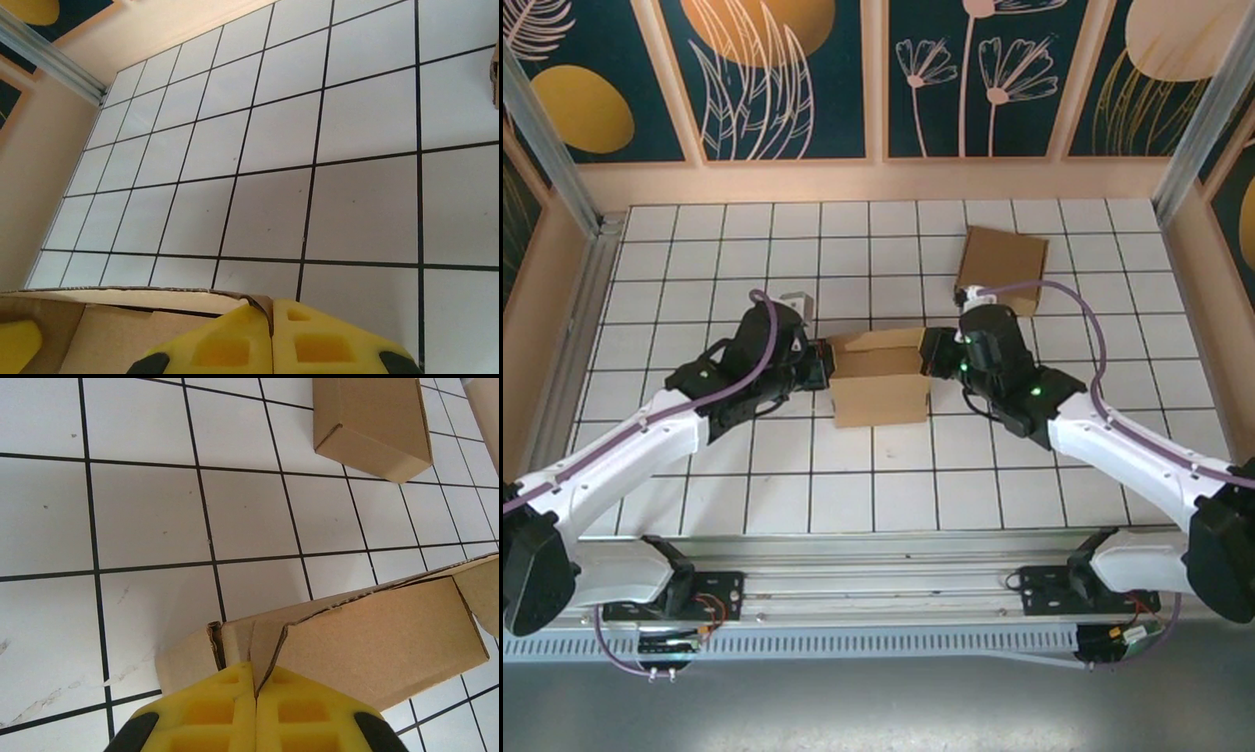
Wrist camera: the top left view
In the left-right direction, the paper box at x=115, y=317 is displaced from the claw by 80 mm left.
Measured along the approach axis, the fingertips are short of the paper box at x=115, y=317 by 55 mm.
